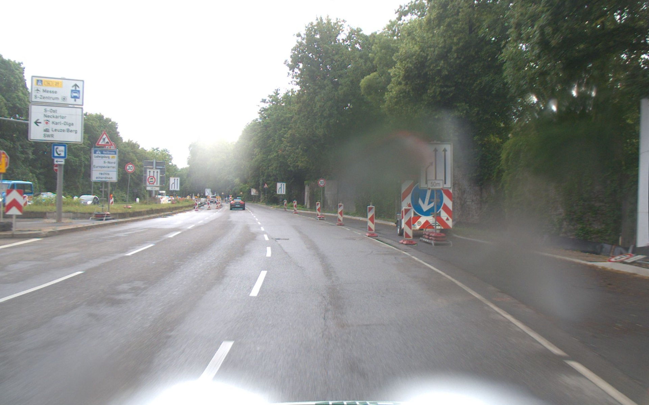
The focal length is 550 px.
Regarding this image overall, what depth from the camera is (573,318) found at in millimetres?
7018

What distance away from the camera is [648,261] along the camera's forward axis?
1217 cm

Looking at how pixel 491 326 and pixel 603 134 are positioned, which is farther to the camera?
pixel 603 134

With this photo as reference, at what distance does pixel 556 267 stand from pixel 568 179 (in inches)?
371

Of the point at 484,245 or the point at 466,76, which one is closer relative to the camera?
the point at 484,245

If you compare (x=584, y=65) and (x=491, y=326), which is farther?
(x=584, y=65)

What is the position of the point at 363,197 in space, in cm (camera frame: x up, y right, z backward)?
(18, 318, -5216)

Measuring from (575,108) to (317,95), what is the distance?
36950 millimetres

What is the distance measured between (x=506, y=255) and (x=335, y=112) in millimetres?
41098

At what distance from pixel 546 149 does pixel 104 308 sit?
1746 cm

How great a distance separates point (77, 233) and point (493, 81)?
2105 centimetres

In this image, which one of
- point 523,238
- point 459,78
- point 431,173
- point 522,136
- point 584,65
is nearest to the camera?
point 584,65

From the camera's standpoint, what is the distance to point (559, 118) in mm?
23799

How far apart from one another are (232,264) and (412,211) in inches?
346

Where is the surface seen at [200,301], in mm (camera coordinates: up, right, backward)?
(-1423, -1880, -7964)

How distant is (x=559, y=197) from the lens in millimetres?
20755

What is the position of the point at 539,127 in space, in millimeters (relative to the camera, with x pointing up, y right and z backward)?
(3019, 9275, -24154)

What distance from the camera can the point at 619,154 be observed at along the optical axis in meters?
20.1

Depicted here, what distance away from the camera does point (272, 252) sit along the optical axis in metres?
15.5

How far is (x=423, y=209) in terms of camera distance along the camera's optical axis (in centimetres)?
2339

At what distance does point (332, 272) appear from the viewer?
453 inches

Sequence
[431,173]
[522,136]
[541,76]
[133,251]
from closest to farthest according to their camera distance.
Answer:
[133,251]
[541,76]
[431,173]
[522,136]

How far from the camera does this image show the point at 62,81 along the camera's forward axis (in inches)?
921
